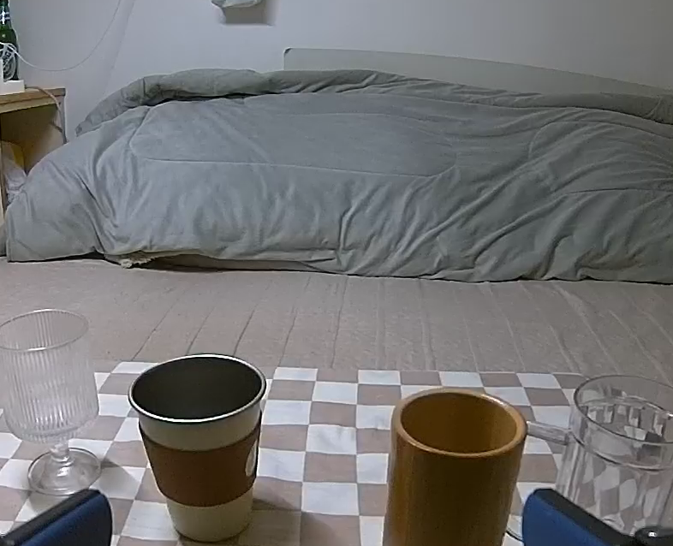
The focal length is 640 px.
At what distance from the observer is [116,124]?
124.8cm

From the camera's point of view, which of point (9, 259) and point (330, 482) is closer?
point (330, 482)

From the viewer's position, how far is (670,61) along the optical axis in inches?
56.54

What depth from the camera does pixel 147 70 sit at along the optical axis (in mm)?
1461

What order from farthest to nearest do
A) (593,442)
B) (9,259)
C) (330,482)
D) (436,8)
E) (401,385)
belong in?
(436,8)
(9,259)
(401,385)
(330,482)
(593,442)

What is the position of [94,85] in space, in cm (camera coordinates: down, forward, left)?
(-47.8, 146.5, 59.5)

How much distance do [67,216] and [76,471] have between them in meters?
0.79

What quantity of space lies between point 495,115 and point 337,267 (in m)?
0.52

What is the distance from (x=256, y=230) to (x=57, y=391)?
76.1 cm

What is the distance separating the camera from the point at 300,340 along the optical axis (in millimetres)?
884

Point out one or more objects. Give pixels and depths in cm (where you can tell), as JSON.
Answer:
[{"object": "wooden cup", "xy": [446, 501], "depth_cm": 29.4}, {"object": "clear glass", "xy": [622, 454]}, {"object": "sleeved cup", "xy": [202, 445], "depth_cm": 34.7}]

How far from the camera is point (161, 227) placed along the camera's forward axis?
112.2 centimetres

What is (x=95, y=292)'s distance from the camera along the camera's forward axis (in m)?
1.01

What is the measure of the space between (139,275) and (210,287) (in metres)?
0.14

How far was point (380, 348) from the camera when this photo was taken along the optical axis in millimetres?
866

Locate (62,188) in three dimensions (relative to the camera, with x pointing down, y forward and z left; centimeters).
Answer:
(-16.8, 112.6, 51.4)

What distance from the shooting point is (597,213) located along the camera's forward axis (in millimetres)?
1184

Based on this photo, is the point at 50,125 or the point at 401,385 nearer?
the point at 401,385
